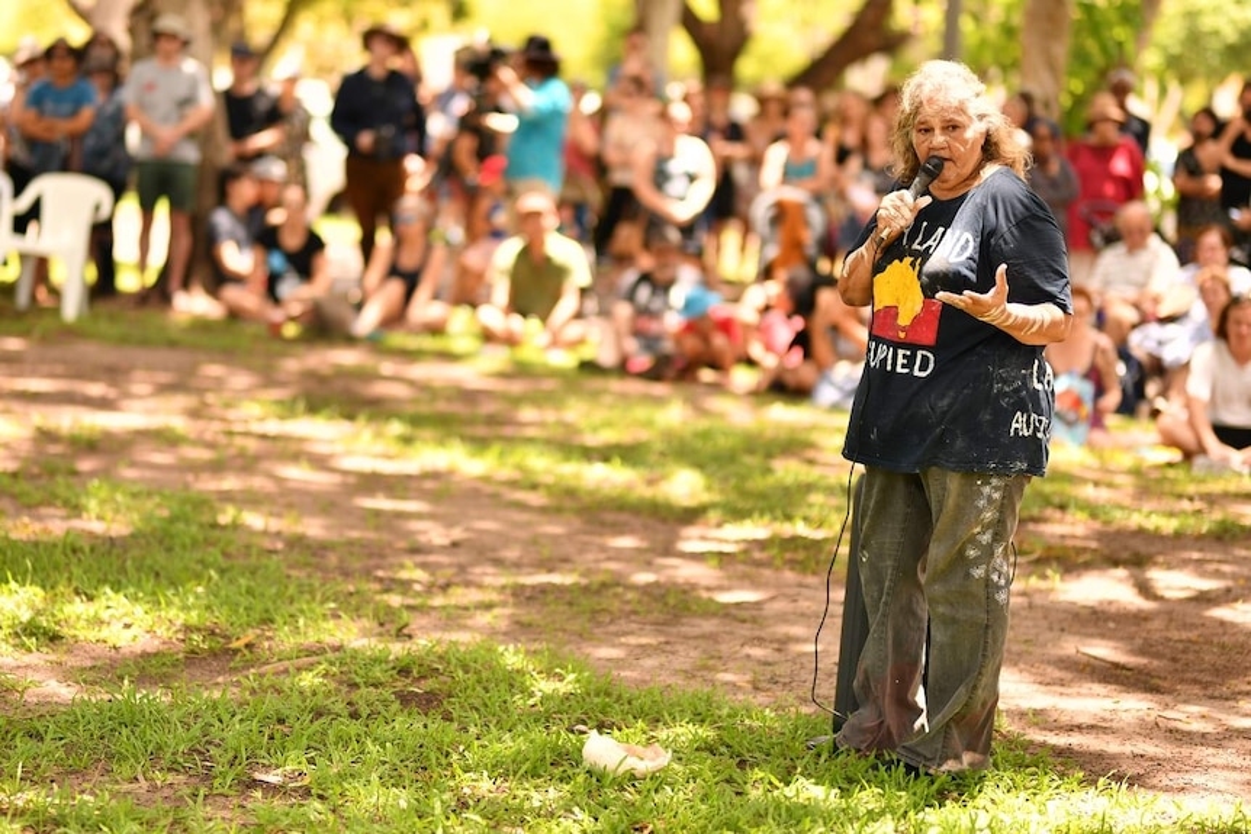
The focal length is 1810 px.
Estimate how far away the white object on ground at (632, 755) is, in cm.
496.5
